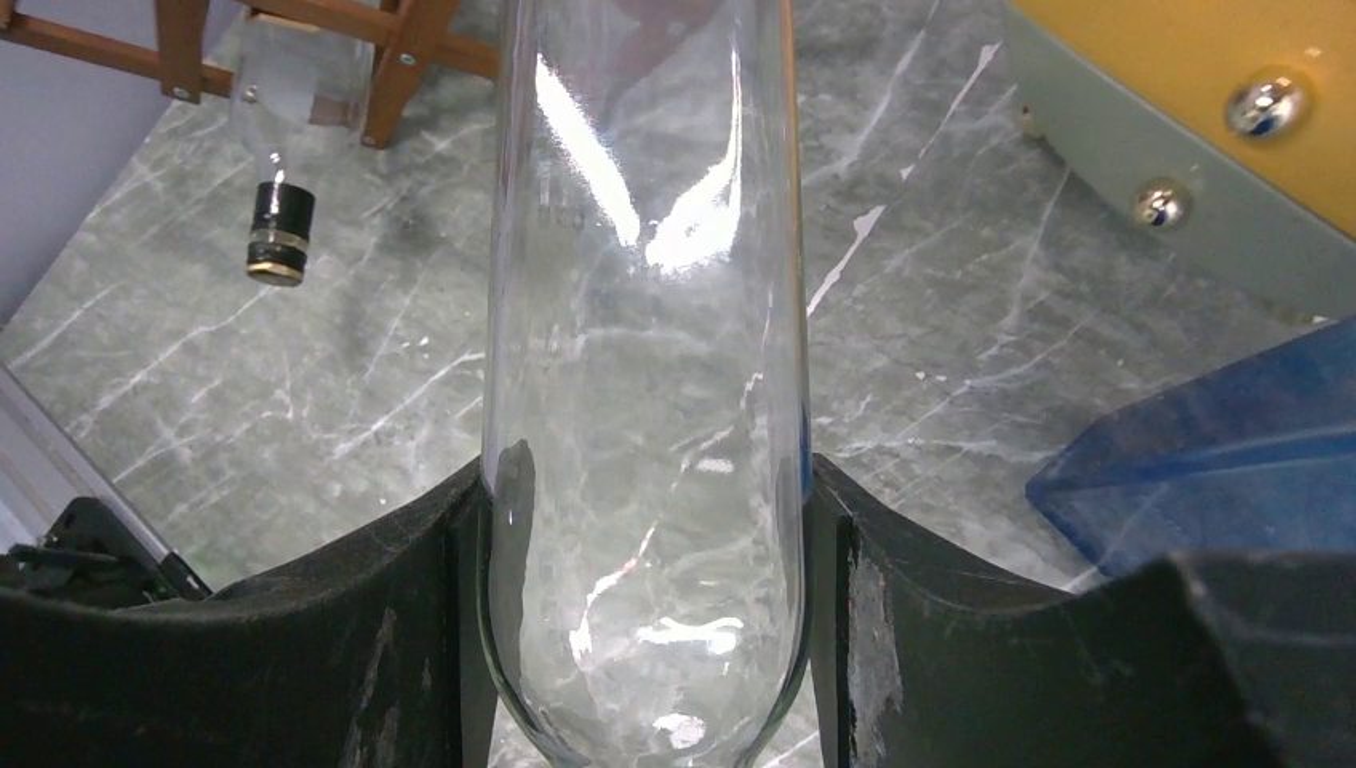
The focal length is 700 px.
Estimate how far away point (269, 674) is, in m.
0.06
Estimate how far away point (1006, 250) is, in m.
0.37
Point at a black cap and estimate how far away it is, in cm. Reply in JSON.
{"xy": [285, 204], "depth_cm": 38.0}
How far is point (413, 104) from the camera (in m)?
0.48
